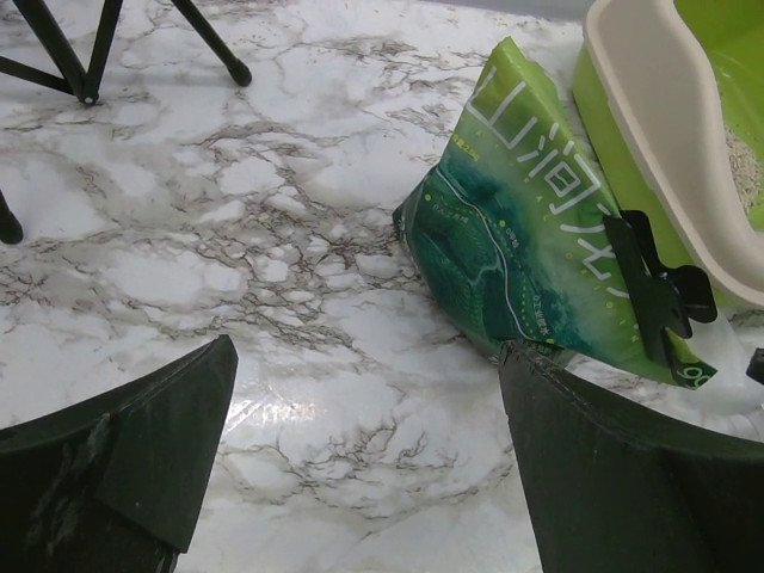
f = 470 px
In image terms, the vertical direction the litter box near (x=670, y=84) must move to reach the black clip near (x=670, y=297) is down.
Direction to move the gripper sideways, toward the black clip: right.
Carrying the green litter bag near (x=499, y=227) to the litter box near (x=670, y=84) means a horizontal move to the right in the frame.
